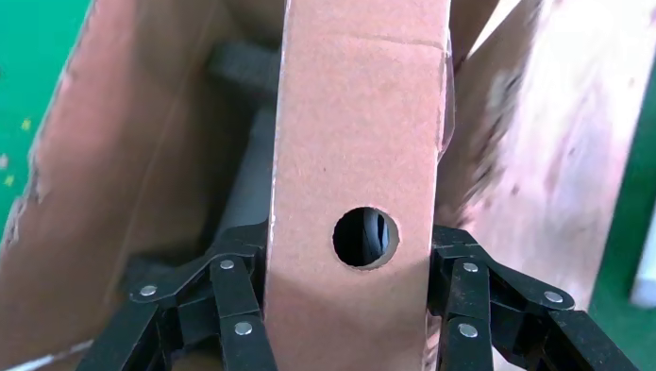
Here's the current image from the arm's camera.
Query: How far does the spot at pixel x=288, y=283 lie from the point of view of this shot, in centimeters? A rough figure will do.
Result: About 12 centimeters from the camera.
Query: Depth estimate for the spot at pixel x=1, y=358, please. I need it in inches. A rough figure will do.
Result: Its depth is about 12 inches.
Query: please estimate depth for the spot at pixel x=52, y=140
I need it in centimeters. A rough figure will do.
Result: I'd estimate 29 centimeters.
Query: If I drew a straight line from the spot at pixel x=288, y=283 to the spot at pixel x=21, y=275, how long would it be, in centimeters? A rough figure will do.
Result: Approximately 29 centimeters.
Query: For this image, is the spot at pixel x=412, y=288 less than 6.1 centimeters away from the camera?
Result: no
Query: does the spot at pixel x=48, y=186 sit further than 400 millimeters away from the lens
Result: no
